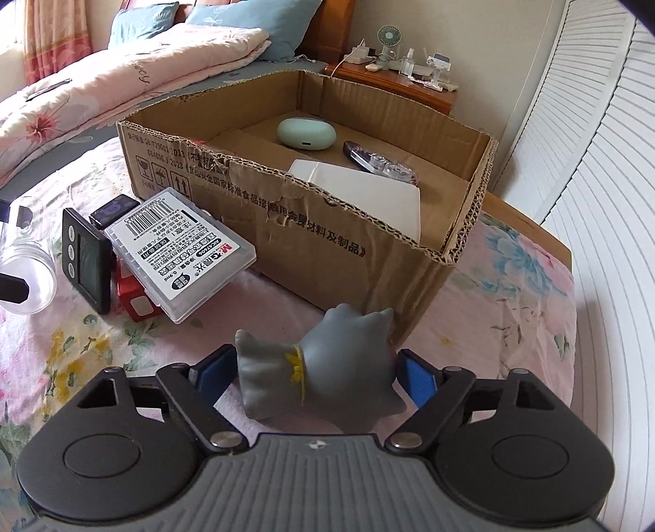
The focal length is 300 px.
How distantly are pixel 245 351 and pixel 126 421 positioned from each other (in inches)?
2.27

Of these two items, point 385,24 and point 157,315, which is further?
point 385,24

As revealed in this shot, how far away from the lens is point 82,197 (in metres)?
0.231

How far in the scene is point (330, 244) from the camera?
138 mm

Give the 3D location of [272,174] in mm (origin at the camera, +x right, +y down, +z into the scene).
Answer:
(-20, -47, 129)

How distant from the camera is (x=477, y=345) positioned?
0.178 m

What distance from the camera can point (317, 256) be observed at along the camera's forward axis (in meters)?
0.148

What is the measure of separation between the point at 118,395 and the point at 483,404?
10.2 centimetres

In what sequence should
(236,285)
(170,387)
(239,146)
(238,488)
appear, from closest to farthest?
(238,488), (170,387), (236,285), (239,146)

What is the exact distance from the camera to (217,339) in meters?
0.163

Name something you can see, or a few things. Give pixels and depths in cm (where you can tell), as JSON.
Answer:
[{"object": "jar", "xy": [29, 266]}, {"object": "red cube", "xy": [137, 305], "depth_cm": 15.2}, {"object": "white box", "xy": [369, 192], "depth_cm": 17.0}, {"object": "cardboard box", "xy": [328, 229], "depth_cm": 13.3}, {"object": "grey figurine", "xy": [328, 368], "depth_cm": 11.7}, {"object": "mint case", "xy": [307, 131], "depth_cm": 26.8}]

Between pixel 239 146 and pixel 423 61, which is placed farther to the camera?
pixel 423 61

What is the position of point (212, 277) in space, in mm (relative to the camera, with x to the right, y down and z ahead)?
(-50, -1, 139)

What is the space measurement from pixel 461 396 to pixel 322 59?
4.443ft

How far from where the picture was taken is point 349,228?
0.415 feet

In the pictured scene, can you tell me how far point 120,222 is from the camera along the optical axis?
157 millimetres

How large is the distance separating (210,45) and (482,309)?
1042mm

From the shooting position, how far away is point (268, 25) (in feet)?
2.806
